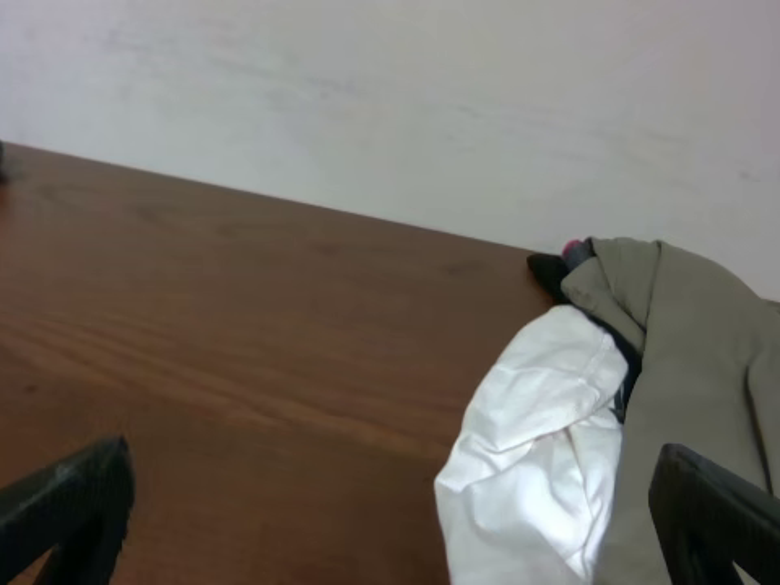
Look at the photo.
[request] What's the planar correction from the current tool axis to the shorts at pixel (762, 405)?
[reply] Right: 23.7 centimetres, then down: 13.5 centimetres.
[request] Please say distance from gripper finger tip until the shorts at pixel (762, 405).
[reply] 34.1 centimetres.
